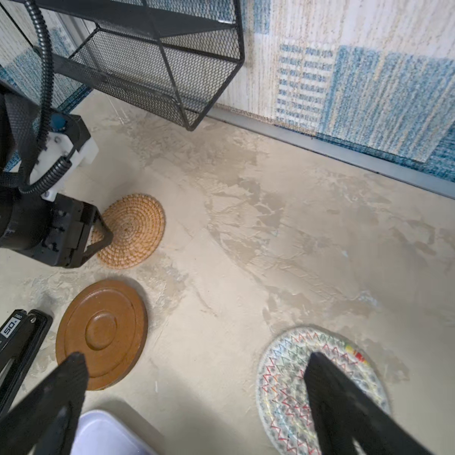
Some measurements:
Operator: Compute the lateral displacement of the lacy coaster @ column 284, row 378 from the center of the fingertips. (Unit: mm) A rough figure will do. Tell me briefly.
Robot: From here, 82 mm to the right.
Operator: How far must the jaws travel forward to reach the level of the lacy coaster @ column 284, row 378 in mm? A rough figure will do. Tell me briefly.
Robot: Around 86 mm forward.
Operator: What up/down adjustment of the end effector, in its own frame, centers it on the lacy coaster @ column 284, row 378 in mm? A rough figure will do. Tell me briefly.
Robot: 134 mm down relative to the gripper axis.
